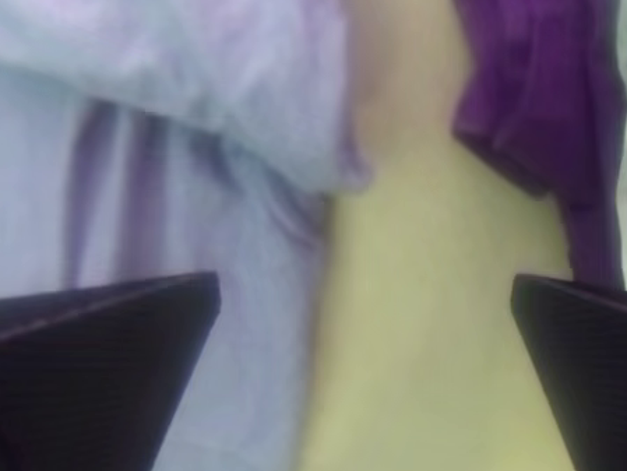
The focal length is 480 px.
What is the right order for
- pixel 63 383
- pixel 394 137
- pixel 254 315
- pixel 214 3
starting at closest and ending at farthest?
pixel 63 383
pixel 214 3
pixel 394 137
pixel 254 315

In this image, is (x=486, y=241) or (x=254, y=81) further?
(x=486, y=241)

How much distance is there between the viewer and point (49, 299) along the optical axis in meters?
0.068

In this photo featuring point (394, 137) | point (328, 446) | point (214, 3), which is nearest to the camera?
point (214, 3)

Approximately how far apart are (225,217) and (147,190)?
35 mm

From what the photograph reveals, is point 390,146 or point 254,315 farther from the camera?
point 254,315

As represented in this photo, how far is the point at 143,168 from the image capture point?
0.618 ft

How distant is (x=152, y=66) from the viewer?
0.143 metres

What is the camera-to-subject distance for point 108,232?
20.5cm

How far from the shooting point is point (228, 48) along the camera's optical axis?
5.26 inches

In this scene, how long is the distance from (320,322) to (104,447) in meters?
0.156

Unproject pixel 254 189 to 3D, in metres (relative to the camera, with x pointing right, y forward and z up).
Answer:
(-0.023, 0.188, 0.018)

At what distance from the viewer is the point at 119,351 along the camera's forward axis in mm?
74

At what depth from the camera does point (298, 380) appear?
233 mm

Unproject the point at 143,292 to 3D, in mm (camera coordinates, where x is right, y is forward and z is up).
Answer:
(-30, 82, -11)

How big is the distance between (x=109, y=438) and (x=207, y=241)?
0.437ft

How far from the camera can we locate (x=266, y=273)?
205 millimetres

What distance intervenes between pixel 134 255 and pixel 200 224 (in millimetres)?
37

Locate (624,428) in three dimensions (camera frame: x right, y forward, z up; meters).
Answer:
(0.049, 0.062, -0.034)

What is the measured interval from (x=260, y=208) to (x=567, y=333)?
0.133 meters

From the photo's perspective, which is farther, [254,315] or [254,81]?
[254,315]

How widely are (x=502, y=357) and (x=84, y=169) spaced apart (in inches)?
8.58

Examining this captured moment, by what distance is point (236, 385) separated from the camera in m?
0.236
